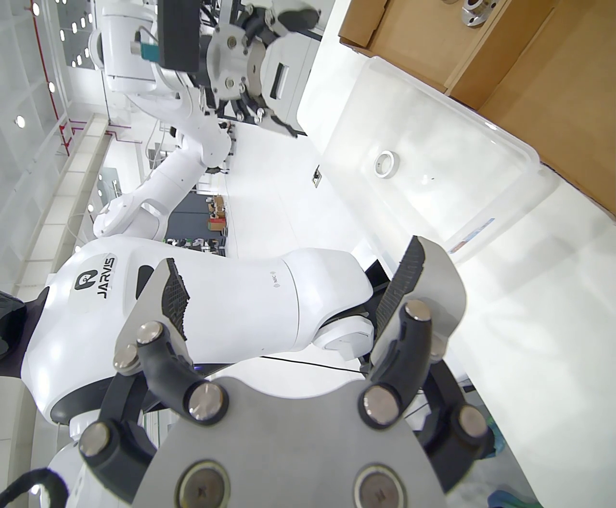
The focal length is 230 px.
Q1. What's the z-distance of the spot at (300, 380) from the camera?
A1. 198.5 cm

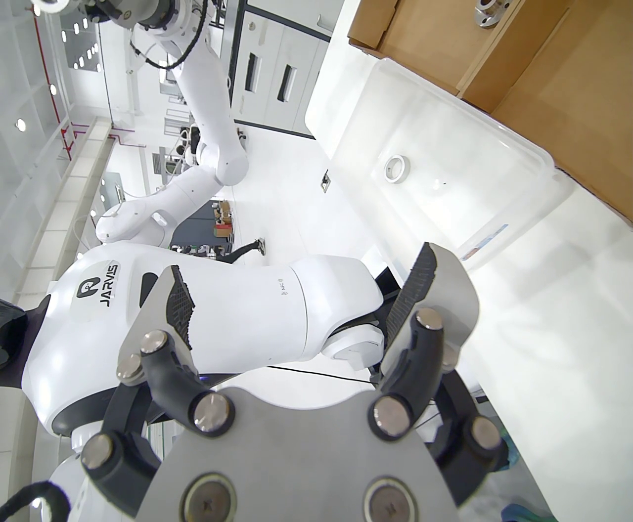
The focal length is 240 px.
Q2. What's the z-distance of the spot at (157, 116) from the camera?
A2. 492.7 cm

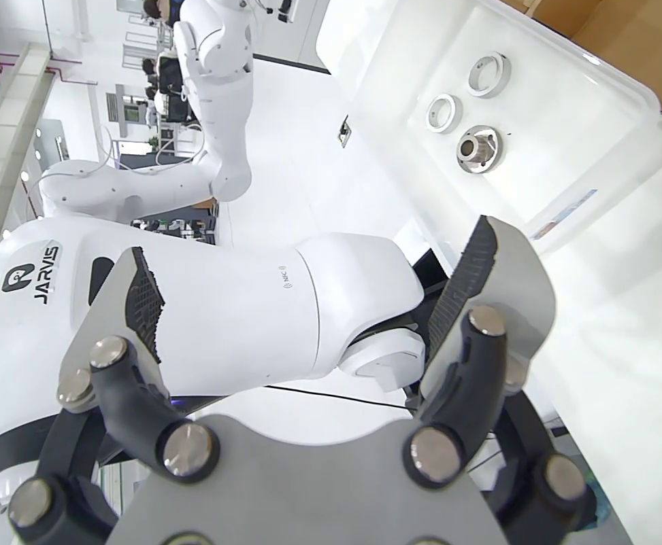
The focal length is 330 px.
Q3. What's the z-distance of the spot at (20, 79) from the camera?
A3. 402.0 cm

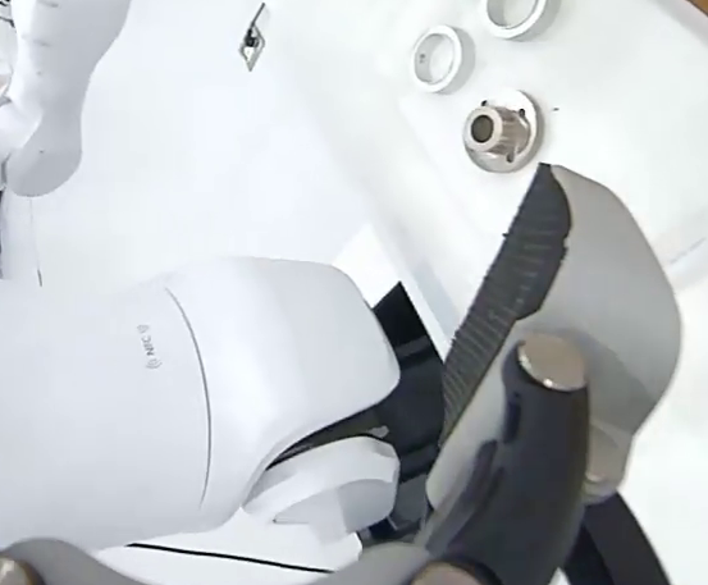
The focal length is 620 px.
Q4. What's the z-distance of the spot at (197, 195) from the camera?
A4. 214.0 cm

